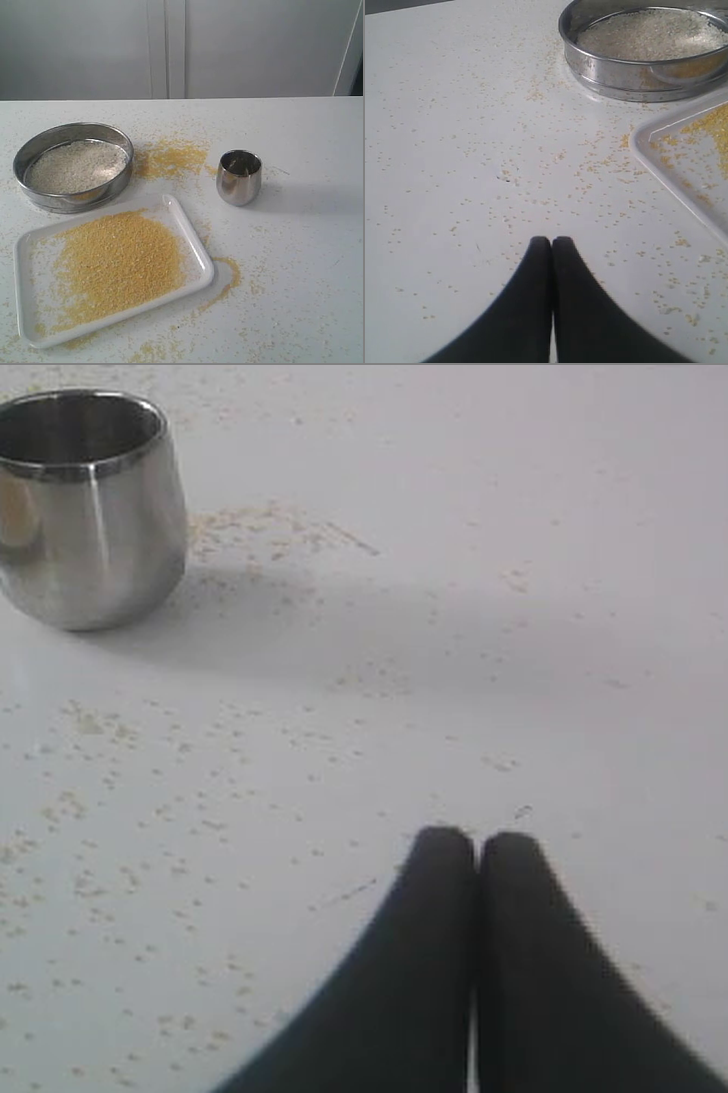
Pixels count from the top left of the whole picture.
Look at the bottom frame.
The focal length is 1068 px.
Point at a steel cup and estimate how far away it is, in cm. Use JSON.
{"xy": [79, 505], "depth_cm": 39.3}
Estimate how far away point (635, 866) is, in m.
0.346
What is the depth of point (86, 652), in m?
0.427
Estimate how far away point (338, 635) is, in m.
0.441
